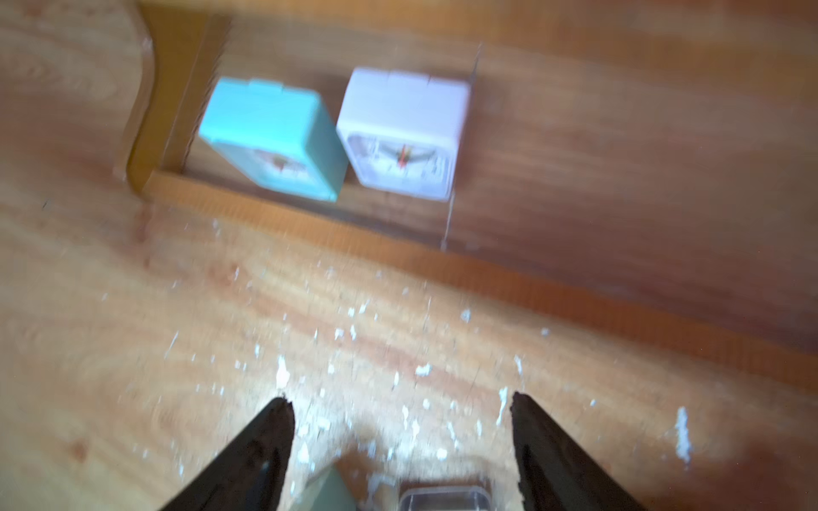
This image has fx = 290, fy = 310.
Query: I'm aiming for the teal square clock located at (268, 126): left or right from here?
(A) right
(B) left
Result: B
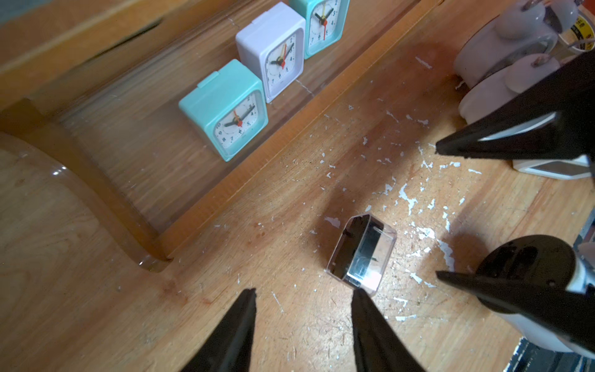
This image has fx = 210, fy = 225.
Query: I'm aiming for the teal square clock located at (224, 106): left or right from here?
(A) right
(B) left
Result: B
